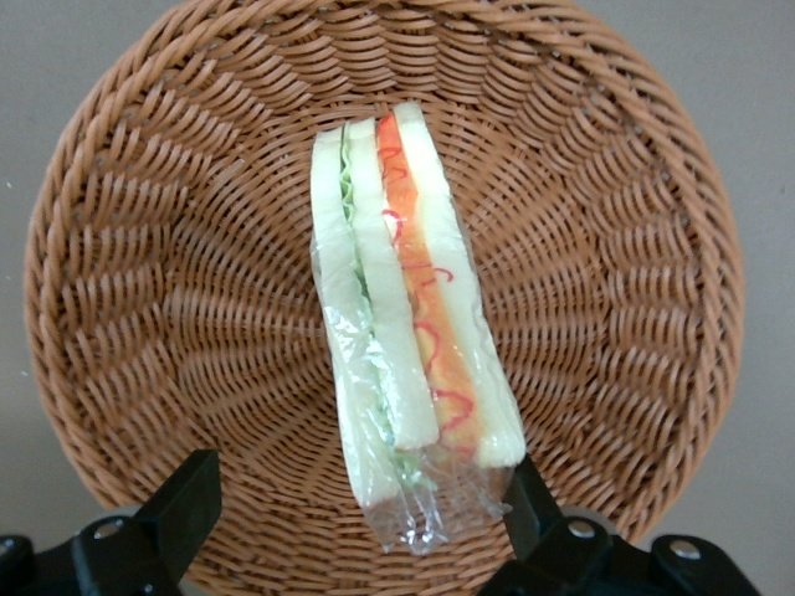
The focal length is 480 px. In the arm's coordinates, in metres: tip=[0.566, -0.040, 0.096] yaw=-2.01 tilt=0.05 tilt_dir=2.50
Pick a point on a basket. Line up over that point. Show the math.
Basket: pixel (136, 273)
Where the gripper would land: (365, 458)
Gap right in the picture ≈ -0.112 m
Gap up in the picture ≈ 0.053 m
Picture right, in the arm's axes = (cos(yaw), sin(yaw)) = (cos(-2.01), sin(-2.01)) = (-0.425, -0.905)
Picture up, in the arm's axes = (-sin(yaw), cos(yaw)) = (0.905, -0.425)
Move = gap right × picture right + gap up × picture up = -0.112 × (-0.425, -0.905) + 0.053 × (0.905, -0.425) = (0.096, 0.079) m
Target = tip + move = (0.566, -0.040) + (0.096, 0.079) = (0.662, 0.039) m
Distance to move = √(0.096² + 0.079²) = 0.124 m
Lined up already (within 0.02 m)? 0.124 ≥ 0.02, so no
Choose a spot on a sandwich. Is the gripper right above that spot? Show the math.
Sandwich: pixel (404, 334)
Where the gripper would land: (365, 458)
Gap right in the picture ≈ 0.014 m
Gap up in the picture ≈ 0.045 m
Picture right, in the arm's axes = (cos(yaw), sin(yaw)) = (cos(-2.01), sin(-2.01)) = (-0.425, -0.905)
Picture up, in the arm's axes = (-sin(yaw), cos(yaw)) = (0.905, -0.425)
Move = gap right × picture right + gap up × picture up = 0.014 × (-0.425, -0.905) + 0.045 × (0.905, -0.425) = (0.035, -0.032) m
Target = tip + move = (0.566, -0.040) + (0.035, -0.032) = (0.601, -0.072) m
Distance to move = √(0.035² + (-0.032)²) = 0.047 m
Lined up (within 0.02 m)? 0.047 ≥ 0.02, so no
